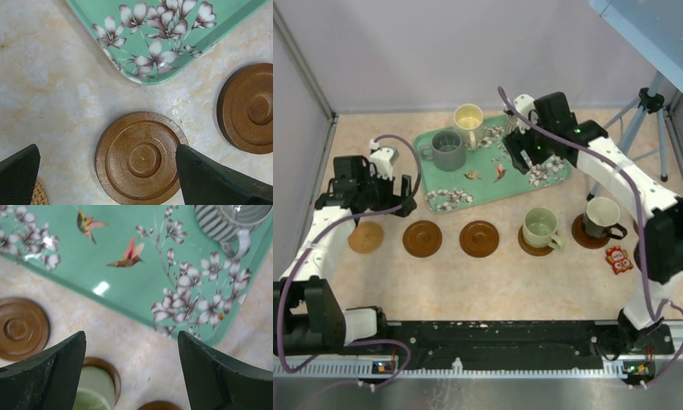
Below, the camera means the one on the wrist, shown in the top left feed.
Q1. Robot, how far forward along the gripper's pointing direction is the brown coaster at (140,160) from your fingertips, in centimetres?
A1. 5.7

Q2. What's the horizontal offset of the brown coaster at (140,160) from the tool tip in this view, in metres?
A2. right: 0.038

